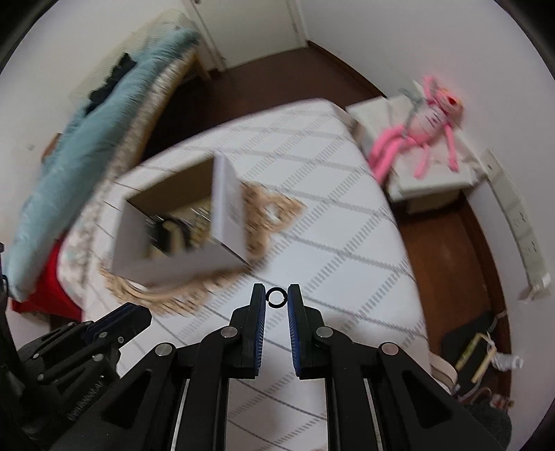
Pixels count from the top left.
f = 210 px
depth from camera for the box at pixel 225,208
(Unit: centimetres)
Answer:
20.3 centimeters.
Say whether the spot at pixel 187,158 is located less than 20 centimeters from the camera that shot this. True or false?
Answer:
False.
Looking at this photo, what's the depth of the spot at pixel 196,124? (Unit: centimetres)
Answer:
124.8 centimeters.
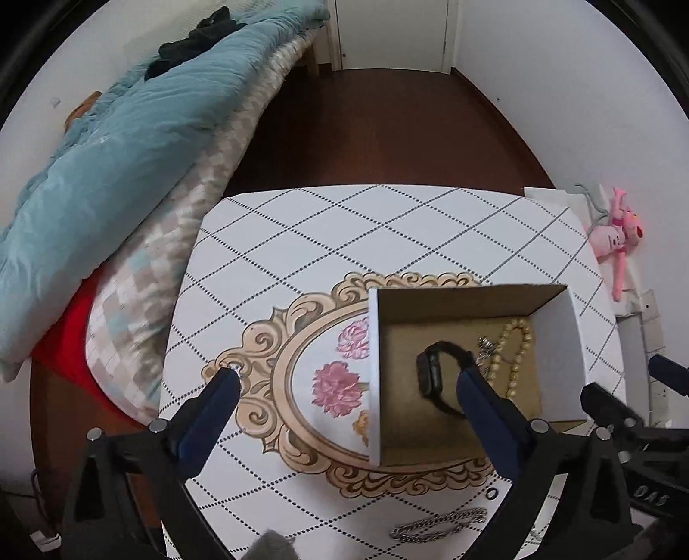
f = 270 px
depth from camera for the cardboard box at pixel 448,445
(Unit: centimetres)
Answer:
19.1 centimeters.
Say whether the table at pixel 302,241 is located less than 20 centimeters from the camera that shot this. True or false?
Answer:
False.
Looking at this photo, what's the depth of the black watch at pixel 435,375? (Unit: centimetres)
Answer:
18.9 centimeters.
